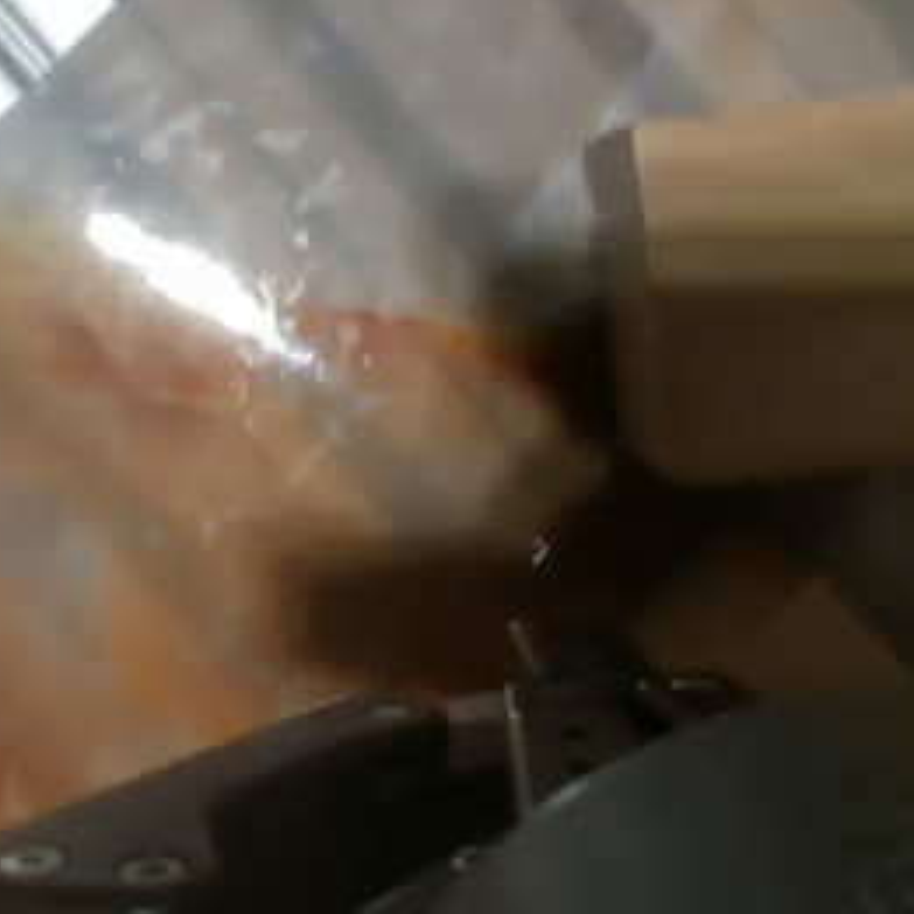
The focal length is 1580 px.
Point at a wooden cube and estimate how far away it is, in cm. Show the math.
Position in the image: (814, 225)
Edges: (797, 106), (845, 467)
Span in the image = √((845 - 797)² + (467 - 106)²) = 364 px
Real span ≈ 5.8 cm
Distance = focal length × real span / span in the image = 1580 × 5.8 / 364 = 25.2 cm
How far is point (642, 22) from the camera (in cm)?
31.2
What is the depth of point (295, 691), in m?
0.31
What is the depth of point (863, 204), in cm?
25.5
